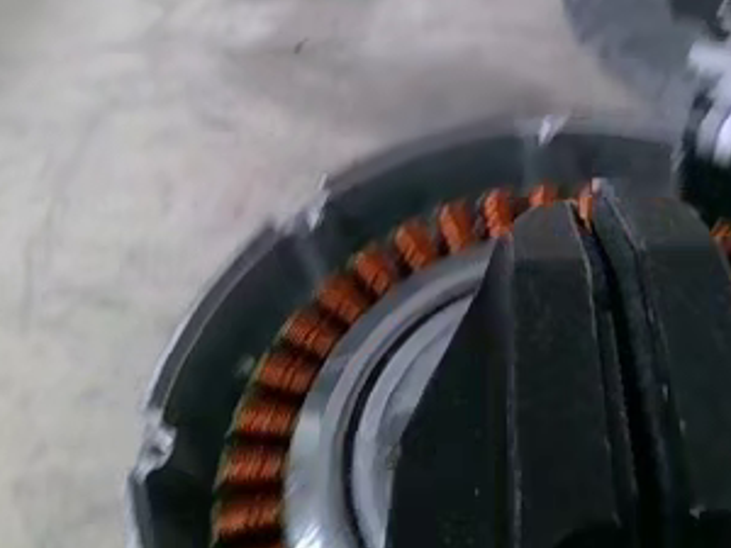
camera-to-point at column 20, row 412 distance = 16.2 centimetres.
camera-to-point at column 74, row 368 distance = 16.4 centimetres.
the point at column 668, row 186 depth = 12.8 centimetres.
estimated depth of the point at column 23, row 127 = 19.8 centimetres.
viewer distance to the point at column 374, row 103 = 18.0 centimetres.
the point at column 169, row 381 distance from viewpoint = 12.4 centimetres.
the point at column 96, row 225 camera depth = 18.0 centimetres.
